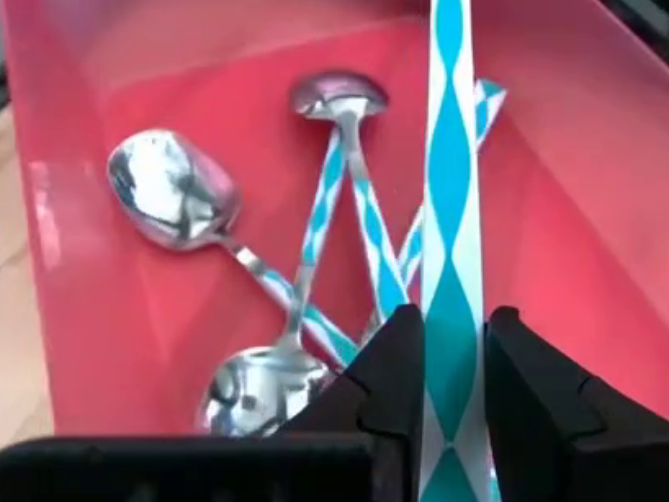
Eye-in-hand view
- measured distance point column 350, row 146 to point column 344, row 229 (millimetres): 31
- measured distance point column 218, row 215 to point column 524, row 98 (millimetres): 134
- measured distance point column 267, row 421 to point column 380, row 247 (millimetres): 63
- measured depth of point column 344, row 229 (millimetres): 194
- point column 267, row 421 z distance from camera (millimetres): 147
